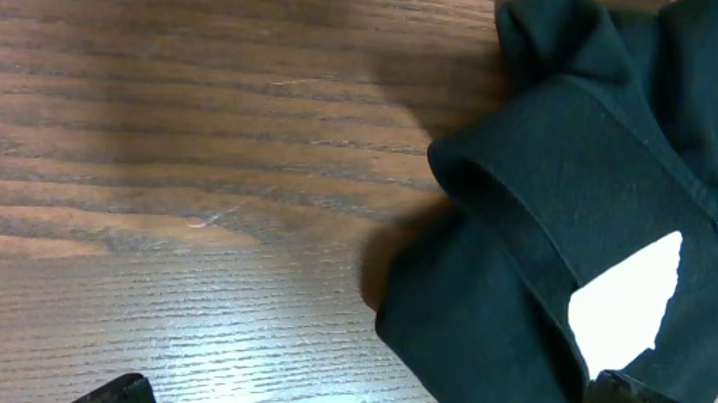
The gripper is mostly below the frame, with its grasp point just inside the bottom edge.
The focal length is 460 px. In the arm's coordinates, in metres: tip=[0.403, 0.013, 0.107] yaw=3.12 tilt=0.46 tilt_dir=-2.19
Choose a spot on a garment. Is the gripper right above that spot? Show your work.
Garment: at (647, 142)
Going straight down, the gripper lands at: (301, 288)
Gap right in the image: about 0.114 m
Gap up in the image: about 0.061 m
Image right, in the arm's axes = (cos(yaw), sin(yaw)) = (cos(3.12), sin(3.12)) = (-1.000, 0.022)
Image up, in the arm's axes = (-sin(yaw), cos(yaw)) = (-0.022, -1.000)
Move = gap right * image right + gap up * image up = 0.114 * (-1.000, 0.022) + 0.061 * (-0.022, -1.000) = (-0.115, -0.058) m
New position = tip + move = (0.403, 0.013) + (-0.115, -0.058) = (0.288, -0.045) m
Distance to move = sqrt((-0.115)^2 + (-0.058)^2) = 0.129 m
Lined up (within 0.02 m)? 0.129 >= 0.02, so no
